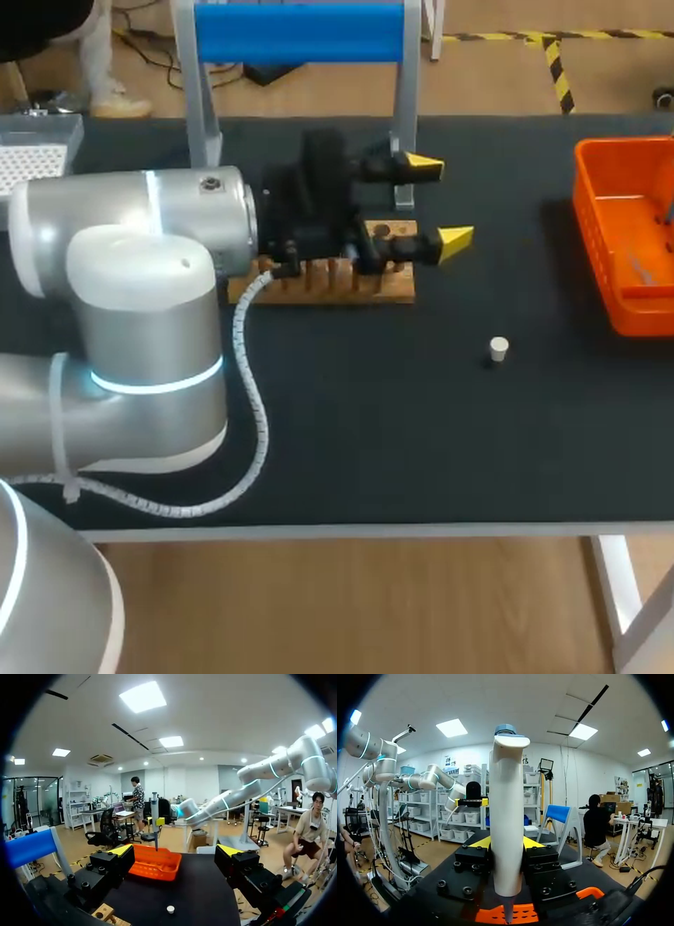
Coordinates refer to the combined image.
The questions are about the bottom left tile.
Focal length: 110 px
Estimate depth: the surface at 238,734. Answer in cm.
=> 205.1 cm
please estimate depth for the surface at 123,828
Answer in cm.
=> 256.7 cm
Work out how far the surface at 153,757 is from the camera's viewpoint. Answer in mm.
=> 3806 mm
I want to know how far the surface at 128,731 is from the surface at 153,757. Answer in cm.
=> 182.8 cm
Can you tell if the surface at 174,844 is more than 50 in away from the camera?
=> yes
